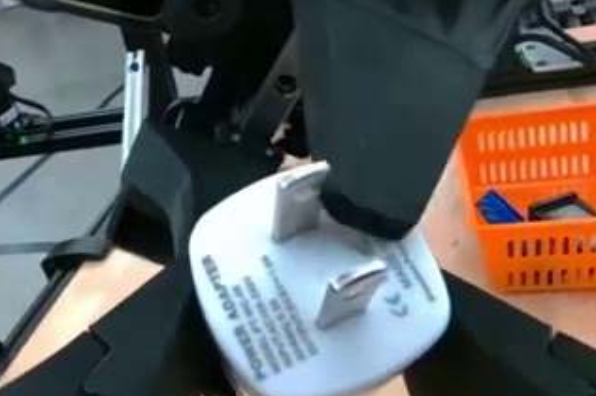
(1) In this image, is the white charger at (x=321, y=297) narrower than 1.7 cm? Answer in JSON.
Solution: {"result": false}
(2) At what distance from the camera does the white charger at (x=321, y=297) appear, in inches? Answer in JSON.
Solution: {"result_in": 3.1}
